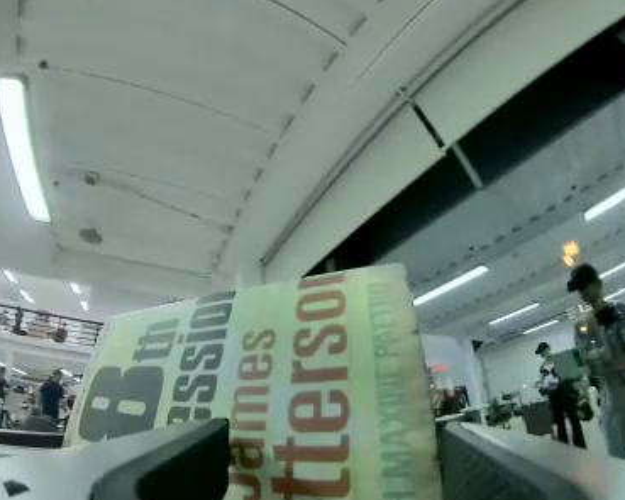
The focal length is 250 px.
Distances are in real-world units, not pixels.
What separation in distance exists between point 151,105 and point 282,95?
2.574 ft

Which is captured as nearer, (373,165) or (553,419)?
(373,165)

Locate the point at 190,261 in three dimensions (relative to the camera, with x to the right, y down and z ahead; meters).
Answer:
(-1.379, 0.100, 2.766)

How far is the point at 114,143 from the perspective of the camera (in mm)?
1500

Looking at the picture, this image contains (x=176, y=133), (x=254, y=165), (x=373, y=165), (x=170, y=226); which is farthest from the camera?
(x=170, y=226)

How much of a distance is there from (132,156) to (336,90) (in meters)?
1.415

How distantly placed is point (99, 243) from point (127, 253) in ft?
2.623

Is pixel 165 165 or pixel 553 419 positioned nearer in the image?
pixel 165 165

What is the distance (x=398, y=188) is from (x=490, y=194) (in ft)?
5.656

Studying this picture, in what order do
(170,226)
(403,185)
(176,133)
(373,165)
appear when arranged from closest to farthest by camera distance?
(403,185), (373,165), (176,133), (170,226)

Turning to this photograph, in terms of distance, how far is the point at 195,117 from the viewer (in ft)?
4.900

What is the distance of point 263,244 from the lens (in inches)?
84.92

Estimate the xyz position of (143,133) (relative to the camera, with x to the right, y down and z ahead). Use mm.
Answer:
(-1096, -799, 1495)

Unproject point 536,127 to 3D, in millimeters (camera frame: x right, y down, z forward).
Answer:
(929, -573, 844)

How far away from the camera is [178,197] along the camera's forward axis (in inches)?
78.59

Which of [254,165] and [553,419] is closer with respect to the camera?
[254,165]

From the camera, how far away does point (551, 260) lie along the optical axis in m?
3.132

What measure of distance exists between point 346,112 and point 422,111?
40.1 centimetres

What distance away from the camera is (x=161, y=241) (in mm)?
2411

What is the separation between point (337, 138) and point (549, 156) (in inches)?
77.25

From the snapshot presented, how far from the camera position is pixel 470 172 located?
3.632 feet

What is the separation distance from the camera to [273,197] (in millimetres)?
1755

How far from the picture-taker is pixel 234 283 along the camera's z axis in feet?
7.392
